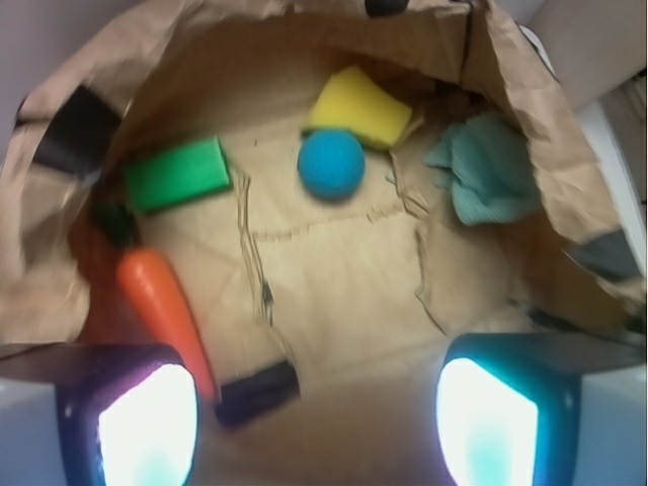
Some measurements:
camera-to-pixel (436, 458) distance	0.198 meters
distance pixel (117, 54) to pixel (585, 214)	0.196 meters
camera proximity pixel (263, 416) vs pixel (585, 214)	pixel (585, 214)
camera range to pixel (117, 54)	0.132 meters
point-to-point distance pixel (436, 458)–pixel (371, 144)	0.199 meters
